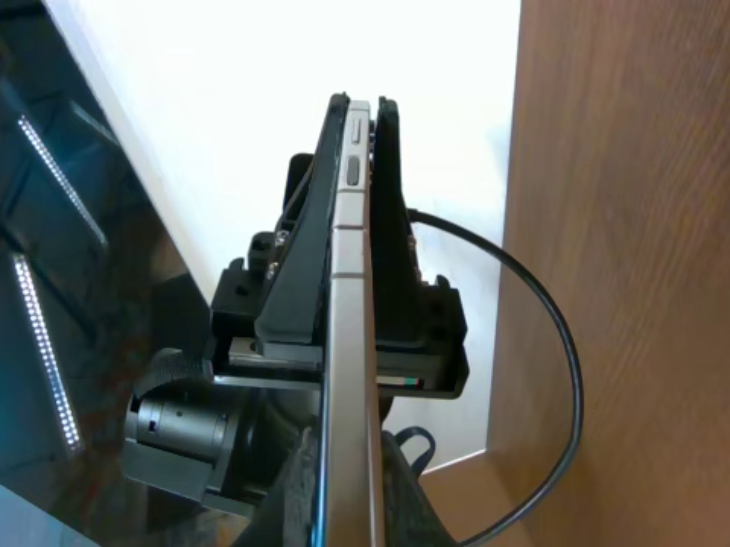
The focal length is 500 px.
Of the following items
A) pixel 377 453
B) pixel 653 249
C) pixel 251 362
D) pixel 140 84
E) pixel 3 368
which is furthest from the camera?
pixel 3 368

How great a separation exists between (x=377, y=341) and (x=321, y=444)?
99mm

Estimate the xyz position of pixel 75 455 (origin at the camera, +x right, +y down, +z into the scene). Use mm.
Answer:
(-1076, 676, 1801)

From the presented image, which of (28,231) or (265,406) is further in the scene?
(28,231)

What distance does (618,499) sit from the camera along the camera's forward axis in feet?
1.79

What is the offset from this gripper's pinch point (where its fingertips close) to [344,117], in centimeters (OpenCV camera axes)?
(-0.4, -8.2, 5.5)

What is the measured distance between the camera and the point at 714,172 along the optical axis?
11.77 inches

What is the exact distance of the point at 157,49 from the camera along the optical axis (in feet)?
1.28

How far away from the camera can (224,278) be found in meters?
0.22

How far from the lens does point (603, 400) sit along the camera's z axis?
0.51 m

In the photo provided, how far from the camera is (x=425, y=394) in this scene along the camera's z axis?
193 millimetres

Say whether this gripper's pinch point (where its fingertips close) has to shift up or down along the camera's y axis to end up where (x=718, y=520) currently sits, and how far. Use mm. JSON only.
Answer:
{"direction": "down", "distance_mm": 160}

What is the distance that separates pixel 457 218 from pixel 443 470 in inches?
26.57

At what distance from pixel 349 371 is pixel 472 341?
0.73 meters

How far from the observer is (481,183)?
0.58 metres

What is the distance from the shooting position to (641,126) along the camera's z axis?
0.35 meters

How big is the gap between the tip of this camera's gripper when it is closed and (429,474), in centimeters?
105.7

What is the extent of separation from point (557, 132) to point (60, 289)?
1.39 meters

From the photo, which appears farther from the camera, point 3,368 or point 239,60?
point 3,368

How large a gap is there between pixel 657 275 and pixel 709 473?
0.16 metres

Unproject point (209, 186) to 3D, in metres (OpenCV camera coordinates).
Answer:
(-0.154, -0.086, 0.484)

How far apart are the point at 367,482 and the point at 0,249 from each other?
1.50 metres

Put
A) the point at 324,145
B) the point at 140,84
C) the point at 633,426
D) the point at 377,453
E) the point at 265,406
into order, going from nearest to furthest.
the point at 377,453
the point at 324,145
the point at 265,406
the point at 140,84
the point at 633,426

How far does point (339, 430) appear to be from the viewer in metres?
0.08

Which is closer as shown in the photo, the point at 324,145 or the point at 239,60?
the point at 324,145

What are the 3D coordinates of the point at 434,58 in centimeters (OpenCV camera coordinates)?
(6.5, -20.2, 46.2)

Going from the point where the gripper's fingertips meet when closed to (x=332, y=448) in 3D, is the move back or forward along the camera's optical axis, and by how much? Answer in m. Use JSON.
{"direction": "back", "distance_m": 0.019}
